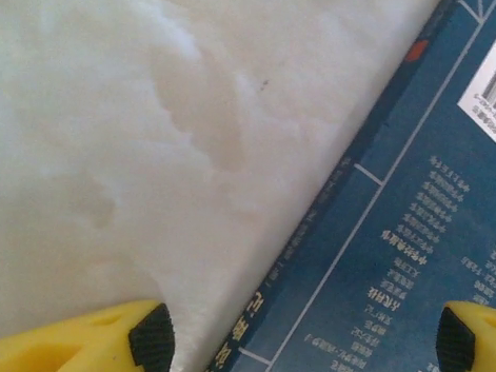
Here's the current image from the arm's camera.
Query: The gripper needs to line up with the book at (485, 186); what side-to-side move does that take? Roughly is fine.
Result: Right 2 inches
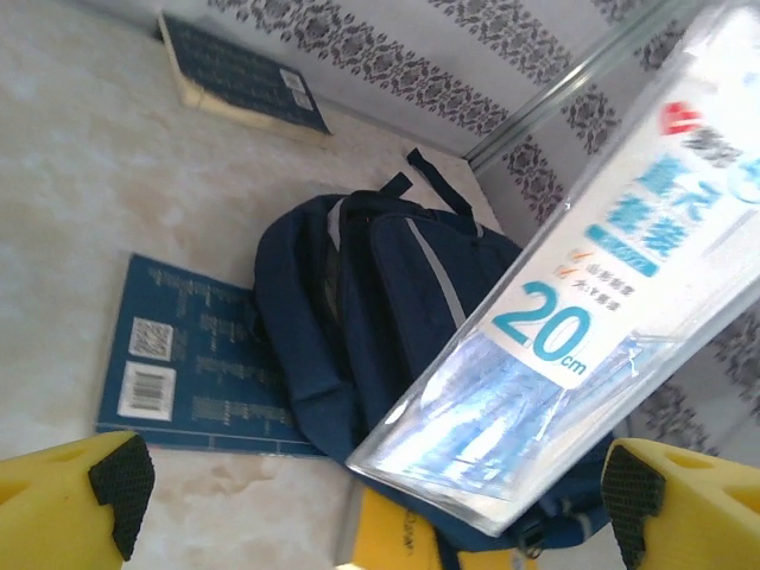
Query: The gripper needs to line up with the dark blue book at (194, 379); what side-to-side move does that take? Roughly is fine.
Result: Left 5 inches
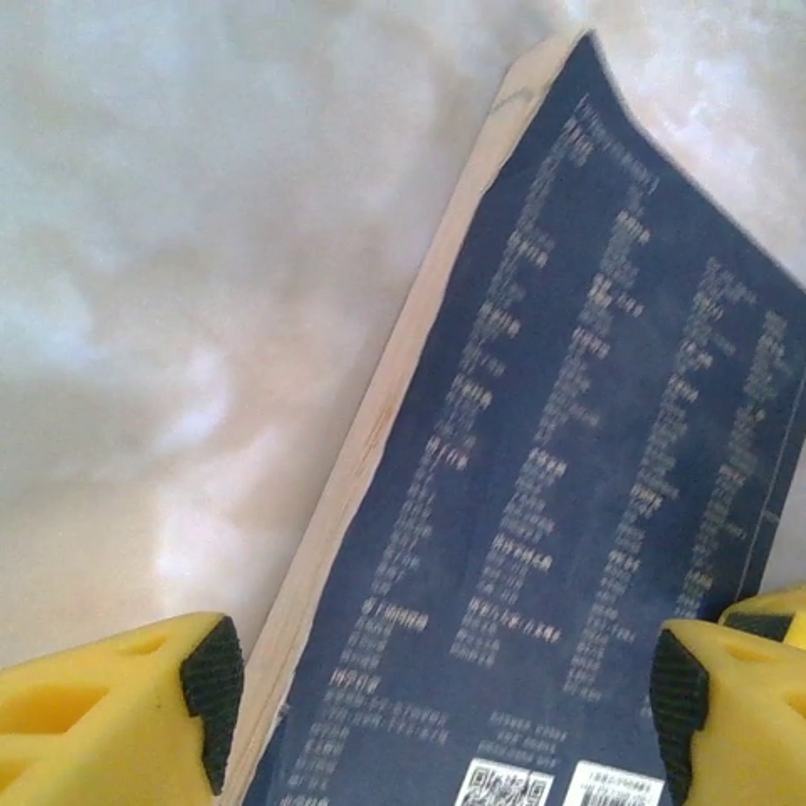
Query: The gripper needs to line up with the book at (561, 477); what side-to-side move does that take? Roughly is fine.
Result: Right 1 inch
